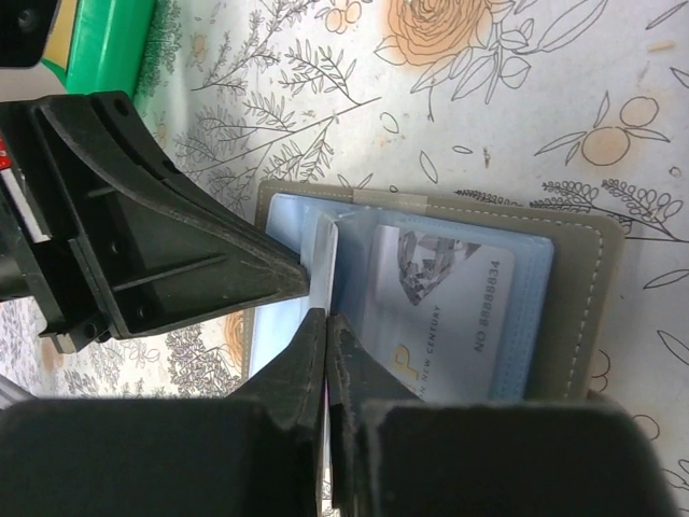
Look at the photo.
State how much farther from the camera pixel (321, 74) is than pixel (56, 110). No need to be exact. Depth-wise, pixel (321, 74) exceeds pixel (56, 110) by 0.03 m.
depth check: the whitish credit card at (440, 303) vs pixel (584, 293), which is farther Out of the whitish credit card at (440, 303) and pixel (584, 293), the one further from the camera is the whitish credit card at (440, 303).
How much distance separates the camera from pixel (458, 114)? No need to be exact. In camera coordinates, pixel (458, 114) has a depth of 0.16 m.
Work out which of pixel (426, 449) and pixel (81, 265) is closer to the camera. Comparing pixel (426, 449) with pixel (81, 265), the nearer to the camera is pixel (426, 449).
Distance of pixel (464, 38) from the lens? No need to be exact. From where the picture was taken, pixel (464, 38) is about 0.16 m away.
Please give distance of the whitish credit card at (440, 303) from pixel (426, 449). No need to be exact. The direct distance between the whitish credit card at (440, 303) and pixel (426, 449) works out to 0.12 m.
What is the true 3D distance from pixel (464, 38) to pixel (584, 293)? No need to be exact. distance from pixel (464, 38) to pixel (584, 293) is roughly 0.09 m
